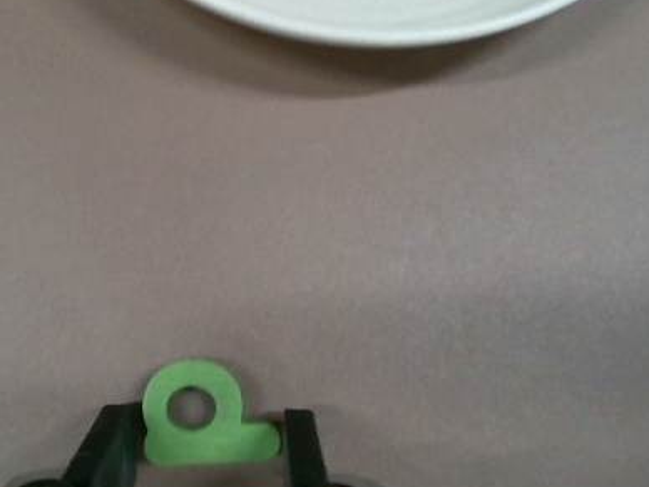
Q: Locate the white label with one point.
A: no white label in view
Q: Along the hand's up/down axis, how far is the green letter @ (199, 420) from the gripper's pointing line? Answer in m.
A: up 0.014
